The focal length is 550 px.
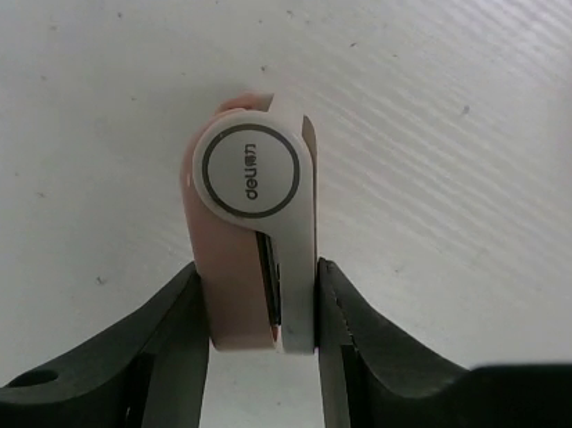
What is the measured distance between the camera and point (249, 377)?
19.5cm

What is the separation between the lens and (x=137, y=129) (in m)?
0.167

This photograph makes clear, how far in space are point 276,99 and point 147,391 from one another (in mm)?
76

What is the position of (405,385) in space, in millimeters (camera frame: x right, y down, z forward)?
(15, 21, 68)

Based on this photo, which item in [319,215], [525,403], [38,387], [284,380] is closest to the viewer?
[525,403]

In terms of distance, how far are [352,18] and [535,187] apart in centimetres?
7.5

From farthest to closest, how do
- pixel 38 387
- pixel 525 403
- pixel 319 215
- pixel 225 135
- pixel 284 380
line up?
pixel 284 380
pixel 319 215
pixel 225 135
pixel 38 387
pixel 525 403

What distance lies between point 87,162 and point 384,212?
94 millimetres

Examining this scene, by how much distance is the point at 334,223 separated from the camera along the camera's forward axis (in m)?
0.173

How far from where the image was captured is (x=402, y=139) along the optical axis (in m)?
0.163

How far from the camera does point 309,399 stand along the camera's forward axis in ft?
0.643

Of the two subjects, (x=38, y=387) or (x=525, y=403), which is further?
(x=38, y=387)

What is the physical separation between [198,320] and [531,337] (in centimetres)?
11.6

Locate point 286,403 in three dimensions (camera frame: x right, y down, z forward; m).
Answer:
(0.000, 0.068, 0.197)

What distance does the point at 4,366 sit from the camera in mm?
200

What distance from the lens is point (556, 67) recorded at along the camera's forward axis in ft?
0.503

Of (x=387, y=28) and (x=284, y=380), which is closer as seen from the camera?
(x=387, y=28)

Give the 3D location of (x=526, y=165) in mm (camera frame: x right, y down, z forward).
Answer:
(72, -15, 163)

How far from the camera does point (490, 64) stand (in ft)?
0.506

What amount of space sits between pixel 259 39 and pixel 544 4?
0.260 ft

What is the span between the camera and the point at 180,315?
0.352 ft

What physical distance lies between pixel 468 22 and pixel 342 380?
107mm

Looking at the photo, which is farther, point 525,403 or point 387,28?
point 387,28
